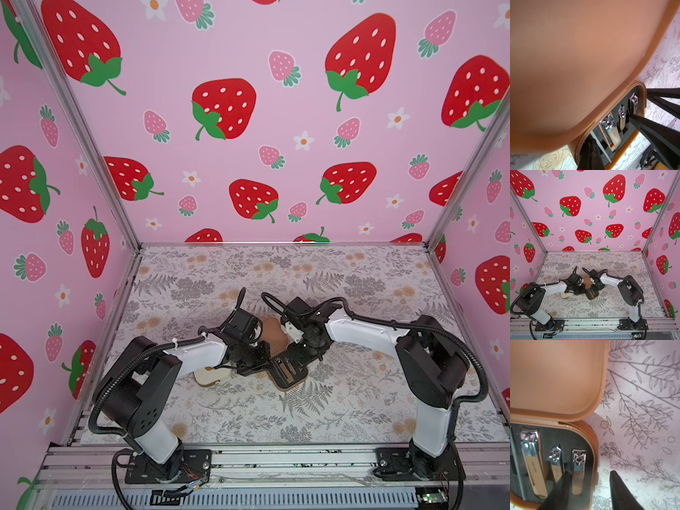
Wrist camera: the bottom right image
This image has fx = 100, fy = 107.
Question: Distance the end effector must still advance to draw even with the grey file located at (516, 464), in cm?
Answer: 0.9 cm

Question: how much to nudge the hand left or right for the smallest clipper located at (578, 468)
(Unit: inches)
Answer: left by 0.4 in

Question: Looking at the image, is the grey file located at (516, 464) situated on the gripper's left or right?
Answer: left

